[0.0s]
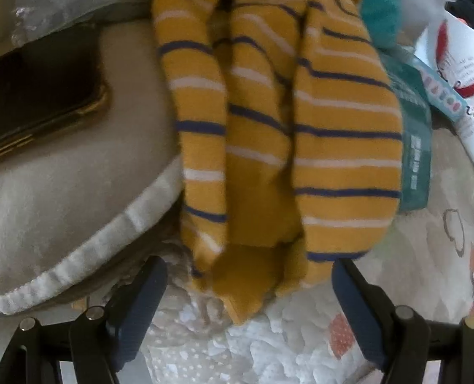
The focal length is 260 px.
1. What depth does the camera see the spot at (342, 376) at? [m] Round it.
Around 0.18 metres.
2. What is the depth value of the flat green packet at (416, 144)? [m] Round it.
Around 0.28 metres.
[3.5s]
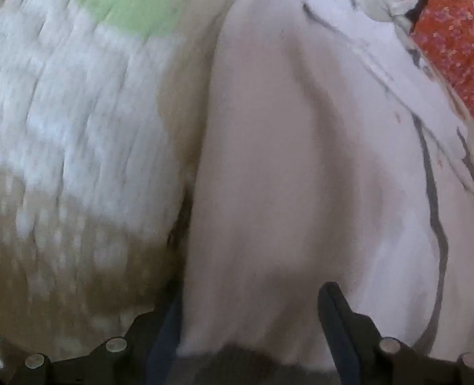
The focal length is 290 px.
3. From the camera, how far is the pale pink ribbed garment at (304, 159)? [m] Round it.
Around 0.14 metres.
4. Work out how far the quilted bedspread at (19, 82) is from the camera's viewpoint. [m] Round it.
Around 0.08 metres.
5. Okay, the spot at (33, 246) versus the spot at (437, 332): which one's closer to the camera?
The spot at (33, 246).
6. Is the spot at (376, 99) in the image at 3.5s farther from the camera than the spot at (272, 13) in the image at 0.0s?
Yes.
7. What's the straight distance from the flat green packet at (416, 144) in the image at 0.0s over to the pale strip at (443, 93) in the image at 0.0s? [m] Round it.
Around 0.20 metres.
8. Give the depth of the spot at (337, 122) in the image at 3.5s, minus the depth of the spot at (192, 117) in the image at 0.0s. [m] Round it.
0.04 metres.
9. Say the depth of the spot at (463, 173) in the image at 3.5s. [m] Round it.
Around 0.31 metres.
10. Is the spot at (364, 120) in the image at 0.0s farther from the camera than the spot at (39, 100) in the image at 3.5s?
Yes.
